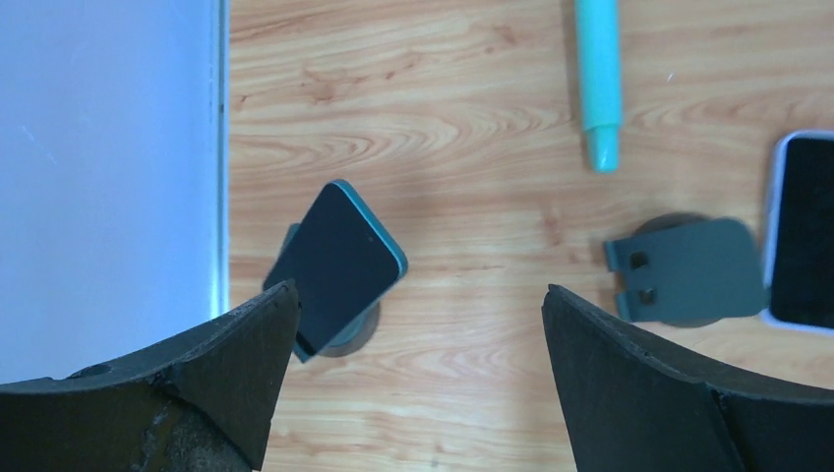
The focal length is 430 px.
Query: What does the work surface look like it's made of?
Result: Wood, or a wood-grain laminate
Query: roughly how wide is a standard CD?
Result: A standard CD is about 12 cm across.
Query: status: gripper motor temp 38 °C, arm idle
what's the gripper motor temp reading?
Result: 38 °C
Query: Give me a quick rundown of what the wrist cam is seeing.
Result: Two dark gripper fingers reach in from the bottom over a wood-grain surface. A dark slab with teal edges rests on a stand on the left, with a similar stand holding nothing on the right. There's also a turquoise pen-like item at the top, a dark-screened device at the right edge and a large pale blue panel on the left.
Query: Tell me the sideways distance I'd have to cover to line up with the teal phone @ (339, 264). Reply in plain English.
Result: The lateral offset of the teal phone @ (339, 264) from the gripper fingertips is 52 mm to the left.
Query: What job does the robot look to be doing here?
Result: Placing or picking a phone on a stand
